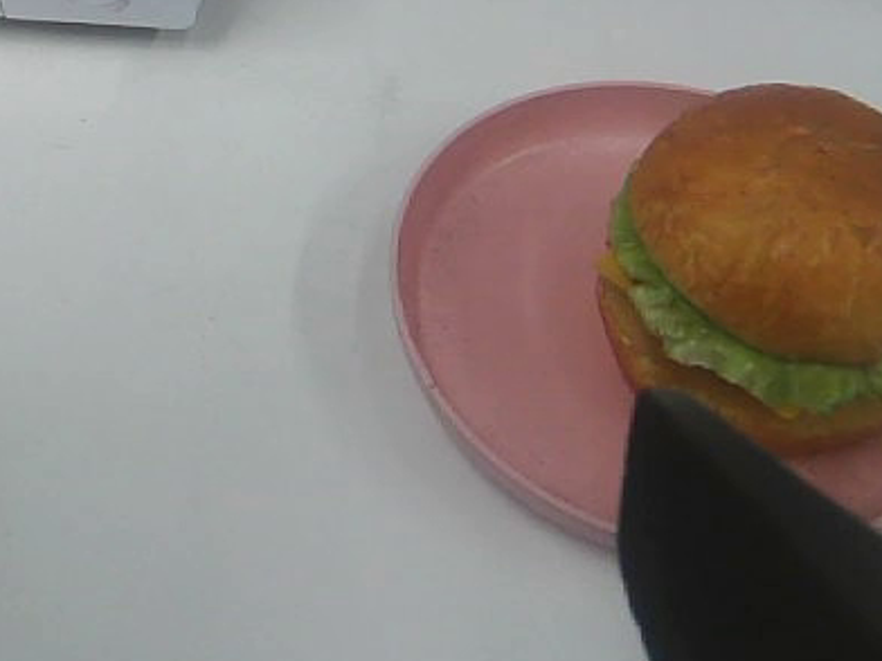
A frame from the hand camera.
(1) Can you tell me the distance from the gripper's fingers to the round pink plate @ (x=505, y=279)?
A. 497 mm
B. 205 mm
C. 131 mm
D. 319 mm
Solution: D
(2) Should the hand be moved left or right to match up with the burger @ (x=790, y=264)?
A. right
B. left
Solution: A
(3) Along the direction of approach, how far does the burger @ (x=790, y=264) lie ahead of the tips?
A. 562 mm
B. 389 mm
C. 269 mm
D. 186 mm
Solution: D
